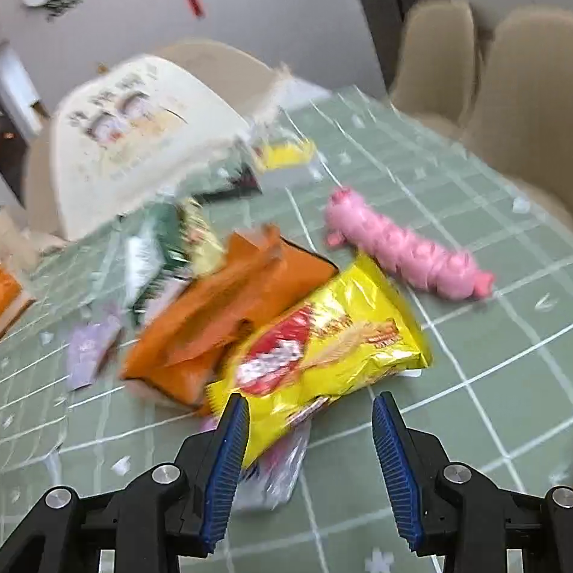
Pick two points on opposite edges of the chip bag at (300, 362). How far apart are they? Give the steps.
True size: about 12.0 cm
Edges: (213, 411), (406, 304)
Size in pixels = sqrt((406 - 213)^2 + (411 - 304)^2) = 221 px
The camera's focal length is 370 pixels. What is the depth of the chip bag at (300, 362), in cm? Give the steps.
Depth = focal length * true size / size in pixels = 370 * 12.0 / 221 = 20.1 cm
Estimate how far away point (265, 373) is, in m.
0.199
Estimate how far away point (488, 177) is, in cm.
30.1
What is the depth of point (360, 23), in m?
1.579
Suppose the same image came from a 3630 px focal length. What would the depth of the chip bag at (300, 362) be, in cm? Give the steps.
Depth = focal length * true size / size in pixels = 3630 * 12.0 / 221 = 197.1 cm
